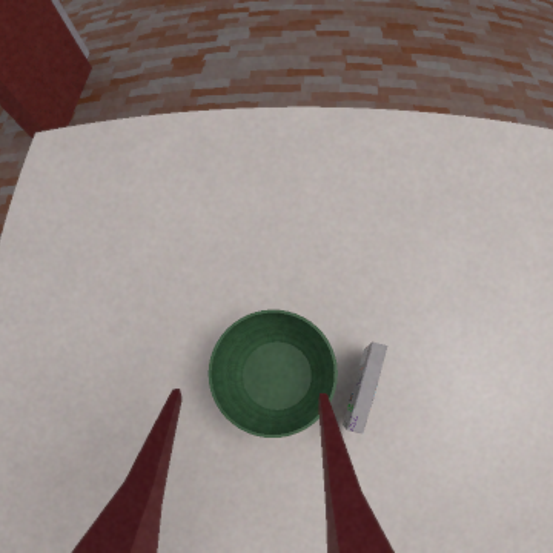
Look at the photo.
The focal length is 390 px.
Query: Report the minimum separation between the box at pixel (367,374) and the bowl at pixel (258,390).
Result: approx. 16 millimeters
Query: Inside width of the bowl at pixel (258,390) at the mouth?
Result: approx. 90 millimeters
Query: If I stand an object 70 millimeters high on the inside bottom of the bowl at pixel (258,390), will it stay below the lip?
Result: no
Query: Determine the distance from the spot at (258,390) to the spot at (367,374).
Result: approx. 95 millimeters
